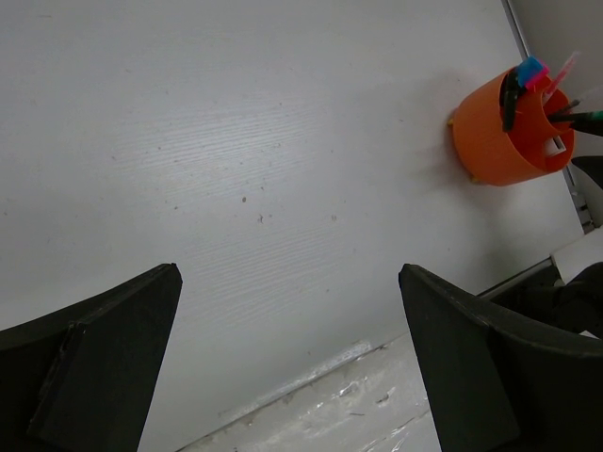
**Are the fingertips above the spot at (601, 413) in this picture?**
Yes.

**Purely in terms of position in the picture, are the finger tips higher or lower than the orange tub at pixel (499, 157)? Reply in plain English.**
In the picture, the finger tips appear lower than the orange tub at pixel (499, 157).

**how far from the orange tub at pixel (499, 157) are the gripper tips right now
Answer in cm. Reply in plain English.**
41.9 centimetres from the fingertips.

